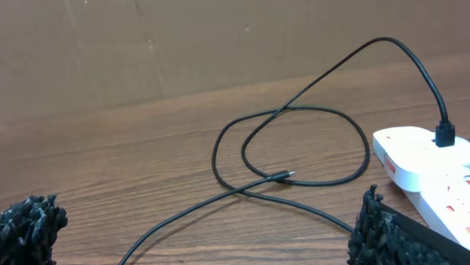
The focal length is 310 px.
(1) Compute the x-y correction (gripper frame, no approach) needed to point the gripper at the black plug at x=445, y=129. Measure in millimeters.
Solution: right 209, down 66
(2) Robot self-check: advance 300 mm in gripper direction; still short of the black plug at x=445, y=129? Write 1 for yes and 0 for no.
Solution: 0
